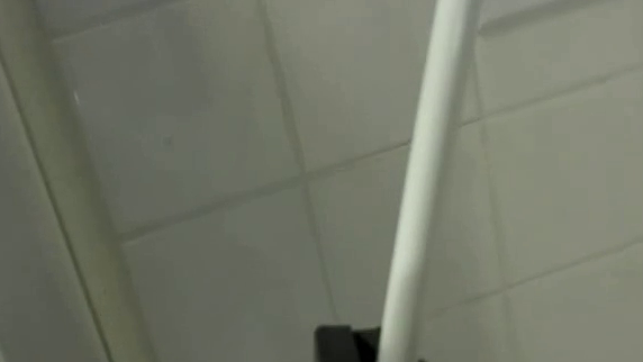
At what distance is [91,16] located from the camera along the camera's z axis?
1.320 ft

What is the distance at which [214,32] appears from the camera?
42.4 centimetres

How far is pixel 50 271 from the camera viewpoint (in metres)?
0.129

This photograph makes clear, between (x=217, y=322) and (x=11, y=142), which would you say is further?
(x=217, y=322)

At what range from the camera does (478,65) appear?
47.9cm

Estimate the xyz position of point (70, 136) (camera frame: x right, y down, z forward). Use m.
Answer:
(-0.127, -0.023, 0.411)

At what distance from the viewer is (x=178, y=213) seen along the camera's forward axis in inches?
17.36

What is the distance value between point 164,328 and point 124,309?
3.4 centimetres

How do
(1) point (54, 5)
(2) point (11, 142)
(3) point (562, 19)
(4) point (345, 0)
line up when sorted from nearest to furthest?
(2) point (11, 142) < (1) point (54, 5) < (4) point (345, 0) < (3) point (562, 19)

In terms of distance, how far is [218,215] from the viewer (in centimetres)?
44.9

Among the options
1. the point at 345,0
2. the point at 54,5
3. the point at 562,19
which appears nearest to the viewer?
the point at 54,5

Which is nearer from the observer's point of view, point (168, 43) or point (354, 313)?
point (168, 43)

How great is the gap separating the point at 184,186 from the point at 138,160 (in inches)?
1.13

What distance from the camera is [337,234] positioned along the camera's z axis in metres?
0.475

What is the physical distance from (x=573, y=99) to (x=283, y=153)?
17.5cm

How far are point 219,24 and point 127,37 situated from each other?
47 mm

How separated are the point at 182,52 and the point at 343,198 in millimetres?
122

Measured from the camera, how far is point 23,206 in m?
0.123

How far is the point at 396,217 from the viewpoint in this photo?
48.5 cm

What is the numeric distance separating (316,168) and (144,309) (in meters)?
0.124

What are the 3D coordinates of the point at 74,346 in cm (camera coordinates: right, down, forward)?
(-4.1, 2.8, 13.3)

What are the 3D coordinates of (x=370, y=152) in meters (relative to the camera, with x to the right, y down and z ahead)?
(0.026, -0.015, 0.469)
